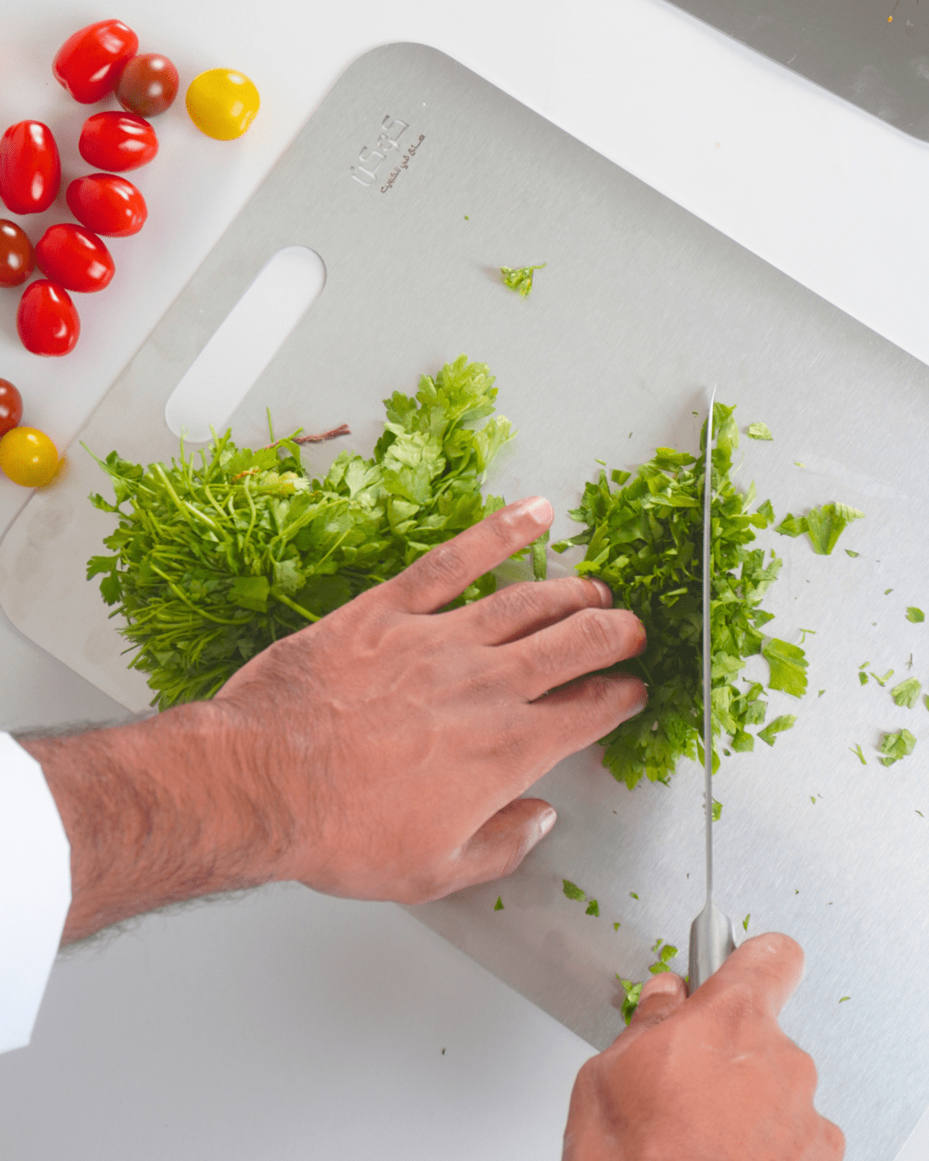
Measured from the camera, the kitchen knife is 39 cm away.
The distance between the lens and the red cherry tomato at pixel (95, 59) is 49 cm.
Between the red cherry tomato at pixel (95, 59) and the kitchen knife at pixel (710, 918), the distance is 42 cm.
The distance from the camera to pixel (268, 185) comes out to 50 cm.
In camera coordinates, the yellow cherry tomato at pixel (222, 103) has a depth of 49 cm.
The camera is separated from pixel (356, 486) by 45 cm.
The distance separating the yellow cherry tomato at pixel (222, 103) and pixel (601, 144) is roughly 16 cm.
